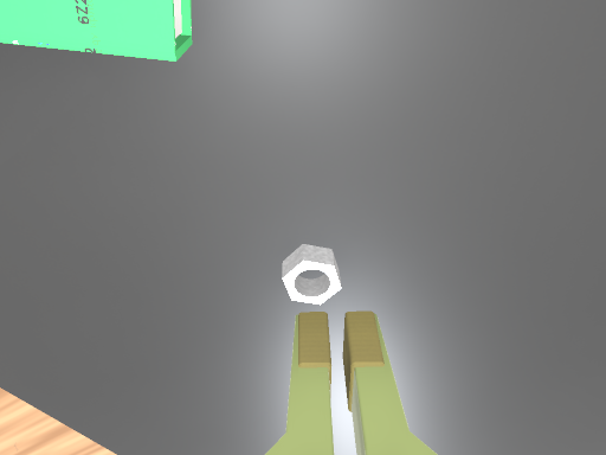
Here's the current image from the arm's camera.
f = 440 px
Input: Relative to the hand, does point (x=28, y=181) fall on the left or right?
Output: Looks like left.
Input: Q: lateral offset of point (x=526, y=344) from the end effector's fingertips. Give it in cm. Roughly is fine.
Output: Estimate: 7cm to the right.
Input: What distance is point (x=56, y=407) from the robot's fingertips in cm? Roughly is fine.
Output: It's 12cm.
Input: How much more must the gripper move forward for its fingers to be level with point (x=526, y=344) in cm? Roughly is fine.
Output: 1cm in the pointing direction.
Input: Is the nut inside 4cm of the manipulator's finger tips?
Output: yes
